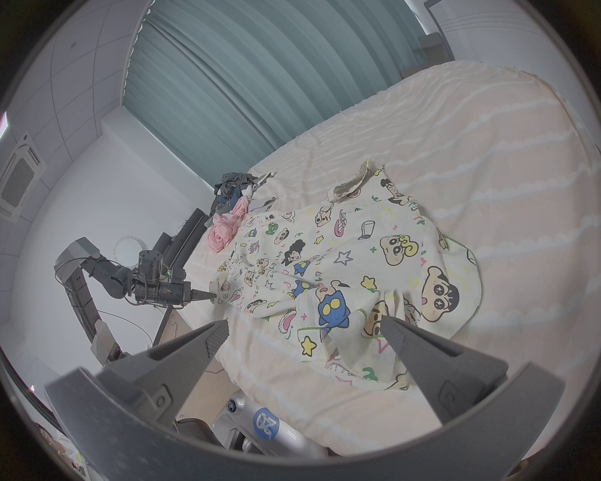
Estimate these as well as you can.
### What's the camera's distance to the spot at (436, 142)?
24cm

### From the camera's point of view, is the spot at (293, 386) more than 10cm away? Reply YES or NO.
YES

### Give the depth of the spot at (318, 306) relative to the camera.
20cm

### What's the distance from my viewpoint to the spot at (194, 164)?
219cm

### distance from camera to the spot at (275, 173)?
86cm

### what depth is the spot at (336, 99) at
107cm

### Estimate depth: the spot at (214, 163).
206cm

